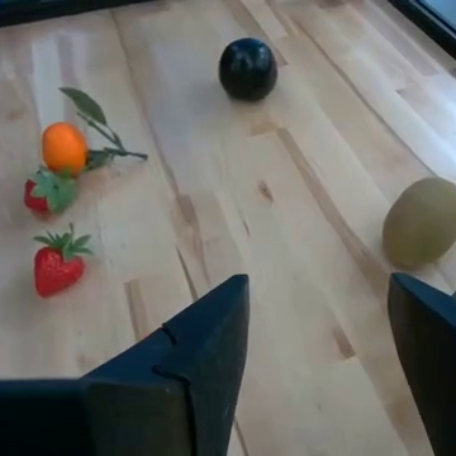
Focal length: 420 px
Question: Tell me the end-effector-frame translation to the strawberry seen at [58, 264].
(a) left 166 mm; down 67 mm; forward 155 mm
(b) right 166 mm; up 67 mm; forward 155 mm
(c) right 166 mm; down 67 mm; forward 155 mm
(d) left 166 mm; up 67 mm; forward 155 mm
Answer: a

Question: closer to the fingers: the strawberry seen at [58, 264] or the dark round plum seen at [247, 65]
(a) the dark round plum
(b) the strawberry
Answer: b

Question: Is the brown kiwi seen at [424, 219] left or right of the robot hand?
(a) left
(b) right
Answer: b

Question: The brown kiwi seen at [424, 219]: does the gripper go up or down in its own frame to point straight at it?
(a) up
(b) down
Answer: b

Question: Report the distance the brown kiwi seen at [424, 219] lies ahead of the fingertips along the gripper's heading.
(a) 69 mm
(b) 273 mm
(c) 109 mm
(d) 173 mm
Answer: d

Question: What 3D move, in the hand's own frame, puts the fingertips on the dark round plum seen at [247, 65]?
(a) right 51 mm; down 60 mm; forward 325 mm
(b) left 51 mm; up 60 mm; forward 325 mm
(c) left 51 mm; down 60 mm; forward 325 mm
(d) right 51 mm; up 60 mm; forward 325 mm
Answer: b

